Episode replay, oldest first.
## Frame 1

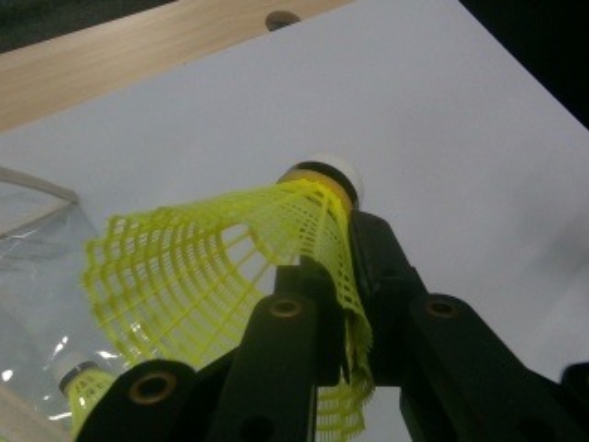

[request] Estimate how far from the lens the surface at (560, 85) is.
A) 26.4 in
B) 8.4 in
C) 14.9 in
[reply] A
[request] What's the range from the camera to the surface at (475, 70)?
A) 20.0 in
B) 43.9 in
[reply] A
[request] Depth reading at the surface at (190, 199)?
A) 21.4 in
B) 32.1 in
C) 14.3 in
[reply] C
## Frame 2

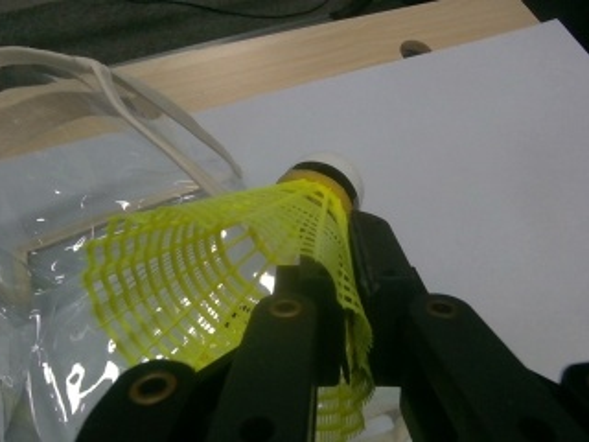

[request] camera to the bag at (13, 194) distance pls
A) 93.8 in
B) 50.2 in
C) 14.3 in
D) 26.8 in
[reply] C
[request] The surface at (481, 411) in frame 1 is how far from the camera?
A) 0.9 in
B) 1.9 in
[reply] B
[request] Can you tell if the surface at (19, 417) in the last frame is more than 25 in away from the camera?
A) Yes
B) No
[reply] B
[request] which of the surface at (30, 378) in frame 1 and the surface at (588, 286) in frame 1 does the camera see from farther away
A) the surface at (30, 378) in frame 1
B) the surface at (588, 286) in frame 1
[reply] B
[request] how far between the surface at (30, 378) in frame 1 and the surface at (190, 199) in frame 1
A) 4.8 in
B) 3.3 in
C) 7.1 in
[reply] C
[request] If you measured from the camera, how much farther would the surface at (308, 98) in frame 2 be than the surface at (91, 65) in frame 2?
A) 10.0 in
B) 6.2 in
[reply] A
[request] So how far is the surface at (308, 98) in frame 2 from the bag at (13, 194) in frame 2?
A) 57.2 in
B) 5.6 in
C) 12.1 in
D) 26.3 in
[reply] C
